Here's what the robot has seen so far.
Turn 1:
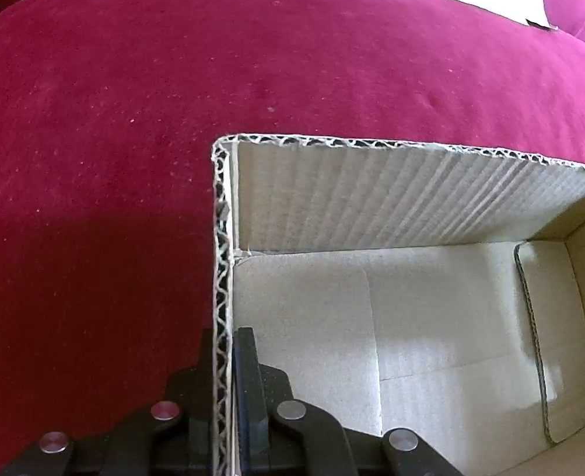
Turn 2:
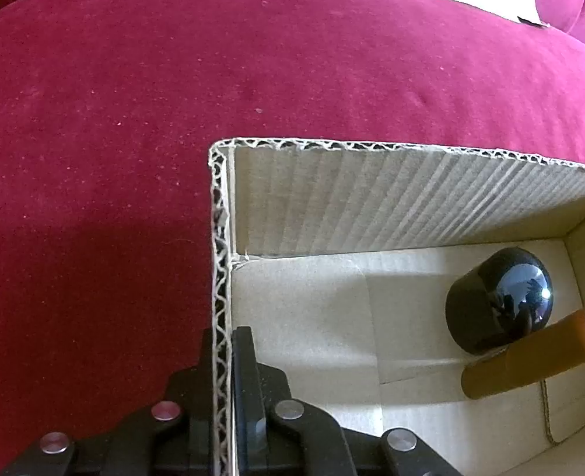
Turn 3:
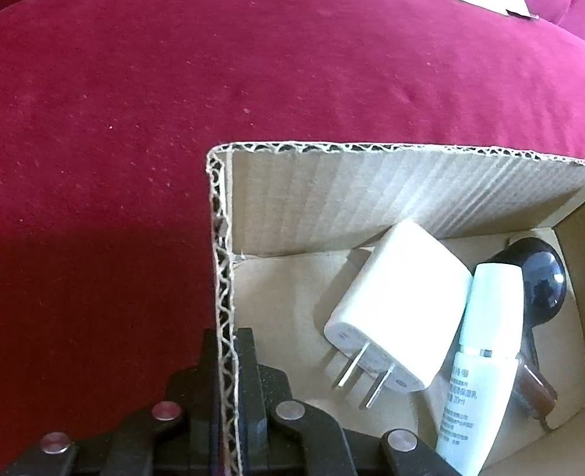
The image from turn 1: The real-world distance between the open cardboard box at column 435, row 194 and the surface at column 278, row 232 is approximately 6.8 cm.
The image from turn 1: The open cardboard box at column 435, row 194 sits 13.9 cm from the camera.
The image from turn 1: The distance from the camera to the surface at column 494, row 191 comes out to 14.1 cm.
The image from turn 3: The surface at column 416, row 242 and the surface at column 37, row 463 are 15.3 cm apart.
